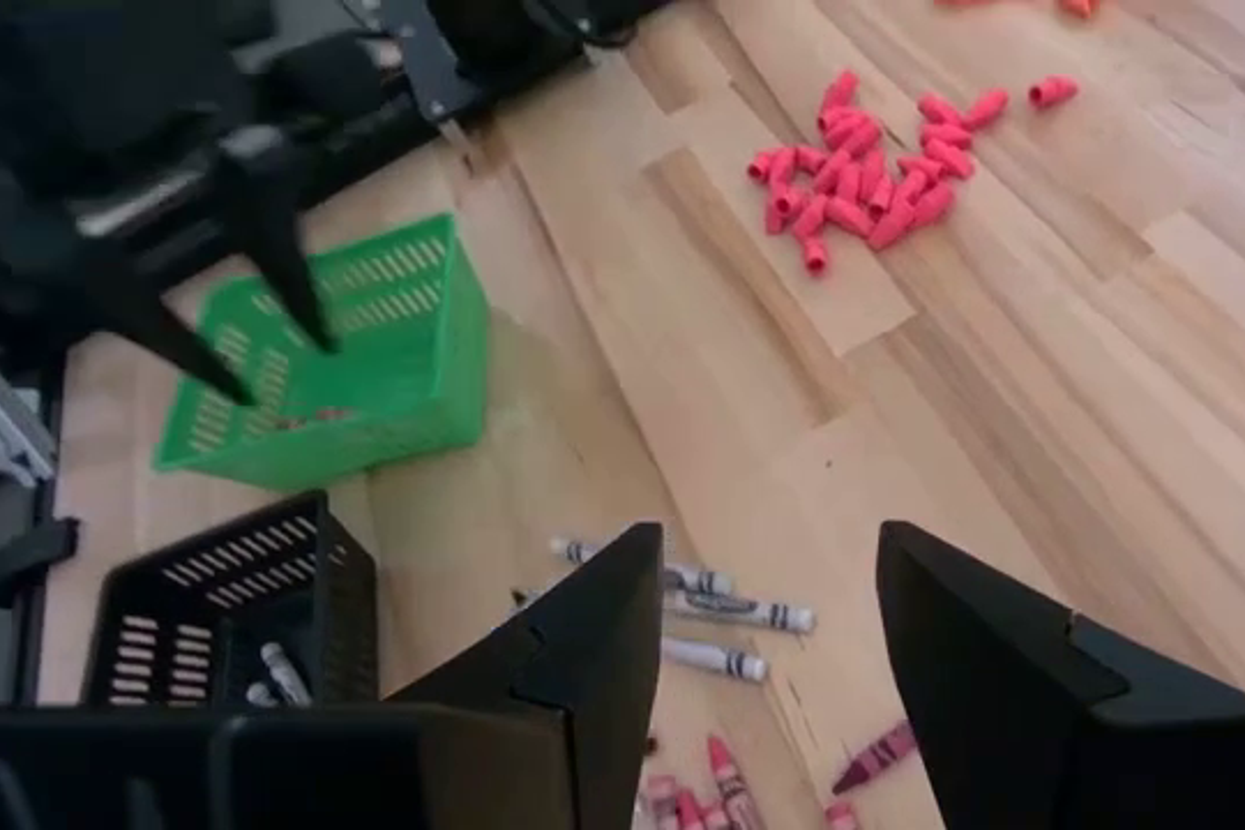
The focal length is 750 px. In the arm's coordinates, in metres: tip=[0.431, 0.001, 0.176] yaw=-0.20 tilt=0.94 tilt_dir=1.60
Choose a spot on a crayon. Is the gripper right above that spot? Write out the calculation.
Crayon: pixel (736, 798)
Where the gripper would land: (893, 735)
Offset right in the picture ≈ -0.054 m
Offset up in the picture ≈ -0.019 m
Picture right, in the arm's axes = (cos(yaw), sin(yaw)) = (cos(-0.20), sin(-0.20)) = (0.980, -0.199)
Picture up, in the arm's axes = (-sin(yaw), cos(yaw)) = (0.199, 0.980)
Move = offset right × picture right + offset up × picture up = -0.054 × (0.980, -0.199) + (-0.019) × (0.199, 0.980) = (-0.057, -0.008) m
Goal = tip + move = (0.431, 0.001) + (-0.057, -0.008) = (0.374, -0.007) m
Length of the move = √((-0.057)² + (-0.008)²) = 0.058 m
Lined up (within 0.02 m)? 0.058 ≥ 0.02, so no
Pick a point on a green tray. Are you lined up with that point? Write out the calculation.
Green tray: pixel (372, 423)
Where the gripper would land: (893, 735)
Offset right in the picture ≈ -0.203 m
Offset up in the picture ≈ 0.128 m
Picture right, in the arm's axes = (cos(yaw), sin(yaw)) = (cos(-0.20), sin(-0.20)) = (0.980, -0.199)
Picture up, in the arm's axes = (-sin(yaw), cos(yaw)) = (0.199, 0.980)
Move = offset right × picture right + offset up × picture up = -0.203 × (0.980, -0.199) + 0.128 × (0.199, 0.980) = (-0.173, 0.166) m
Goal = tip + move = (0.431, 0.001) + (-0.173, 0.166) = (0.258, 0.167) m
Length of the move = √((-0.173)² + 0.166²) = 0.240 m
Lined up (within 0.02 m)? 0.240 ≥ 0.02, so no
